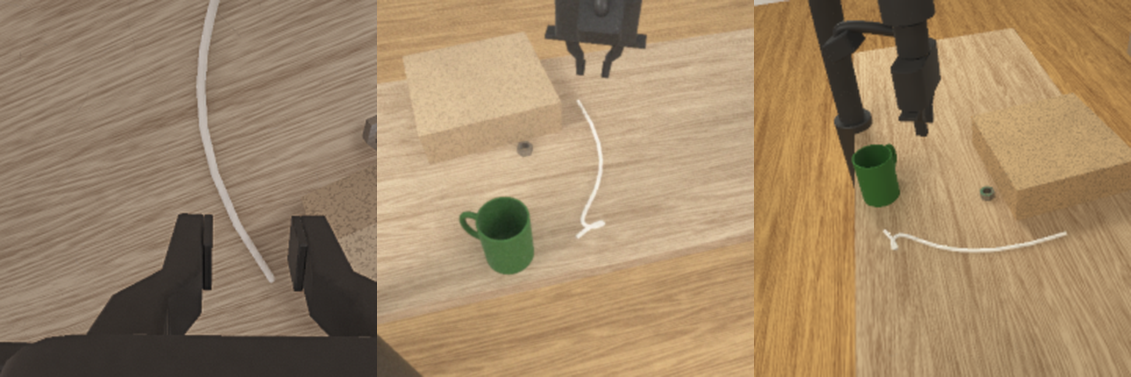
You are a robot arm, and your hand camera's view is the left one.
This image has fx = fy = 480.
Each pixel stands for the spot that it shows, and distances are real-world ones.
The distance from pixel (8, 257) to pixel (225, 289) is 19.3 cm.
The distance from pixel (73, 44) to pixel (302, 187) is 20.6 cm.
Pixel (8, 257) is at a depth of 43.3 cm.
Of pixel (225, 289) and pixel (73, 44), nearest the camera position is pixel (73, 44).
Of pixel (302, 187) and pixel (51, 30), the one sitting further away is pixel (302, 187).
